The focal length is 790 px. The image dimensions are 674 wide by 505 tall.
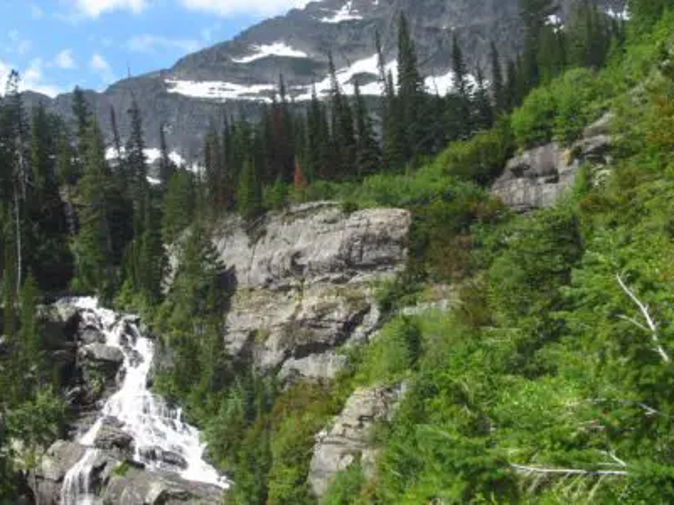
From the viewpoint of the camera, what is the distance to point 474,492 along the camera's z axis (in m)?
9.85

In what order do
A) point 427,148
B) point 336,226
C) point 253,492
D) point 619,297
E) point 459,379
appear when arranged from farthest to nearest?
point 427,148 → point 336,226 → point 253,492 → point 459,379 → point 619,297

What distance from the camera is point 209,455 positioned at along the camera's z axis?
146ft

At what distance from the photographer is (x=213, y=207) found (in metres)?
65.6

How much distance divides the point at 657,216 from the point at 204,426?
29.4m

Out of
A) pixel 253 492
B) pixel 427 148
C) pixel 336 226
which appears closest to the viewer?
pixel 253 492

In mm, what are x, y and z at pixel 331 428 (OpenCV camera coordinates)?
(-294, 8112, 36465)

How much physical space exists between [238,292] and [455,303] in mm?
20186

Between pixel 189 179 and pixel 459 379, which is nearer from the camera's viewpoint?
pixel 459 379

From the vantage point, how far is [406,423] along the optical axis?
28.8 metres

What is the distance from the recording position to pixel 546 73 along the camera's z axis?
75940 millimetres

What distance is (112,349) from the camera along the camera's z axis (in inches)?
2137

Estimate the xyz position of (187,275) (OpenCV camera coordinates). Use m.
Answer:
(-10.59, 1.61, 55.30)

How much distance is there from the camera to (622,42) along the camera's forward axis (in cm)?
7600

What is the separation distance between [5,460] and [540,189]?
3569 centimetres

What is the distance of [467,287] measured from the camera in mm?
38751

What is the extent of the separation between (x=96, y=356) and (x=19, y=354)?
17.5 ft

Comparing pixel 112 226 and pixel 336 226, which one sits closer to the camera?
pixel 336 226

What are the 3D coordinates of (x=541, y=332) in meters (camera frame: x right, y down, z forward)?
(6.78, 2.67, 27.02)

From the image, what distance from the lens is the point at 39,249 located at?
67784 millimetres

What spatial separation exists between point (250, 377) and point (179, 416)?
17.6ft

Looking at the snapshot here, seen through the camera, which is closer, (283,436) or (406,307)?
(283,436)

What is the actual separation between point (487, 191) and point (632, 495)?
4736cm
